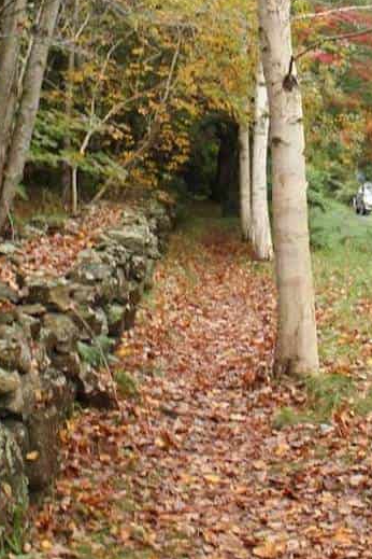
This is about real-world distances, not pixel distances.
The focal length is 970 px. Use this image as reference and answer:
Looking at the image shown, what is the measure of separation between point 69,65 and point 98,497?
11.8 meters

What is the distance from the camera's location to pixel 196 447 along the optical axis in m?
7.49

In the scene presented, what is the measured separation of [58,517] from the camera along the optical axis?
591 centimetres

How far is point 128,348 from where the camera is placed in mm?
10189

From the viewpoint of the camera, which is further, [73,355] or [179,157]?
[179,157]

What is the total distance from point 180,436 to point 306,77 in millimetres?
12306

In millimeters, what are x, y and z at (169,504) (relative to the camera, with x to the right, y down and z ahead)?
(-104, 1381, 6354)

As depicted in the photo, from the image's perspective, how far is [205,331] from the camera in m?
12.0

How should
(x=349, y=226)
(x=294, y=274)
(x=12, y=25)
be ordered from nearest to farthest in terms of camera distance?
(x=294, y=274) < (x=12, y=25) < (x=349, y=226)

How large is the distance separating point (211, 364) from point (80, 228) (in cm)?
440

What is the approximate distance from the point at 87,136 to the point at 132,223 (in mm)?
1991

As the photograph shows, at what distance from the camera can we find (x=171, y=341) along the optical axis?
436 inches

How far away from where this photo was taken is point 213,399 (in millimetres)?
8767

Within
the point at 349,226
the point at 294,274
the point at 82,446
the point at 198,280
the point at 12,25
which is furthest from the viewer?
the point at 349,226

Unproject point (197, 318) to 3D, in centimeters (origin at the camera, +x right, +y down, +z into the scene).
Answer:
(15, 48, 1280)

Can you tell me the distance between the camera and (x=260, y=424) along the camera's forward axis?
313 inches

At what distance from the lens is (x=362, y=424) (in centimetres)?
736

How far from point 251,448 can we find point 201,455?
39 cm

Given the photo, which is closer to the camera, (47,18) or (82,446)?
(82,446)

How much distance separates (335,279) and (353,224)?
5171 mm

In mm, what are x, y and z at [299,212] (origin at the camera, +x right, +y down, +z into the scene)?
(992, -586, 8505)

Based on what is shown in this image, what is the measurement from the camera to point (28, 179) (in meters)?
21.9
